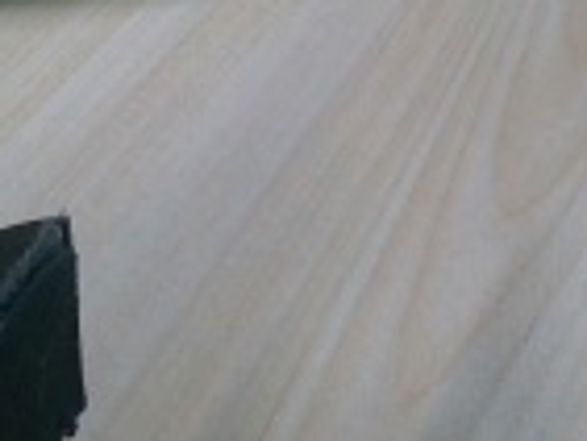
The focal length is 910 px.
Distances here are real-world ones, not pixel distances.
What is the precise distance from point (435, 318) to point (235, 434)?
3.8 cm

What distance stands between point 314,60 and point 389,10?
2.1cm

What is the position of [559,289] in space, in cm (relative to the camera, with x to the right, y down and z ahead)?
(4.5, 1.2, 15.2)

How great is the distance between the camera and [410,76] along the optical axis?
0.17 m

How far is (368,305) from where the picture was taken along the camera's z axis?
0.15 m

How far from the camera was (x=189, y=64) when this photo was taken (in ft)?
0.55

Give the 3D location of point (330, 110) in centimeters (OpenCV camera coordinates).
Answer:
(0.7, -2.0, 16.6)

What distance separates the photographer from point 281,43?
173 mm

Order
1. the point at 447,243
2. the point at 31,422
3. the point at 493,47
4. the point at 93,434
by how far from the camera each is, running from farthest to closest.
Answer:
the point at 493,47 > the point at 447,243 > the point at 93,434 > the point at 31,422

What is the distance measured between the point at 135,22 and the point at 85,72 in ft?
0.05

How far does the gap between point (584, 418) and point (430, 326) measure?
0.092ft

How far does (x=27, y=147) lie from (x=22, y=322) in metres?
0.08

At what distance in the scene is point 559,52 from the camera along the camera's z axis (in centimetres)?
18.0

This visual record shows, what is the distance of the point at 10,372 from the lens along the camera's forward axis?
79 mm

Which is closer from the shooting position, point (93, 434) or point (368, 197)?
point (93, 434)

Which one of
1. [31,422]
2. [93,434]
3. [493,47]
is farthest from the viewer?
[493,47]

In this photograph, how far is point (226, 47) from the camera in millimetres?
171

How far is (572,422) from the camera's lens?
5.51 inches

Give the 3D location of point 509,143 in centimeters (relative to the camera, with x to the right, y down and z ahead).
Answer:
(4.0, -1.4, 16.7)

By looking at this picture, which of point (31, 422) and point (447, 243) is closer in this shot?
point (31, 422)

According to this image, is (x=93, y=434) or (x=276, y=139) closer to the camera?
(x=93, y=434)

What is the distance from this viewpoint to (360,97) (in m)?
0.17
